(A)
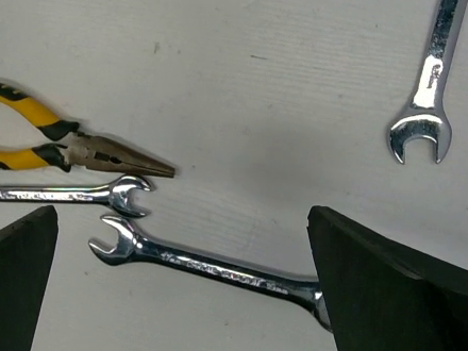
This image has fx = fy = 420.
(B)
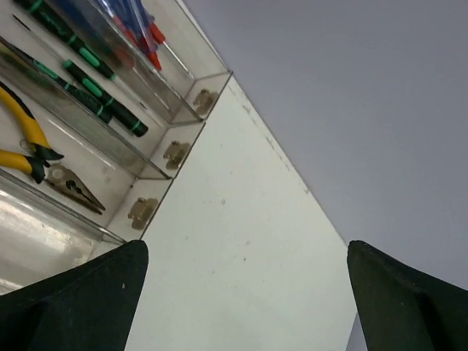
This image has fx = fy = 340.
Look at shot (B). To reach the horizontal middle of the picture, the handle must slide right.
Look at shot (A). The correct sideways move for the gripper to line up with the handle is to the left.
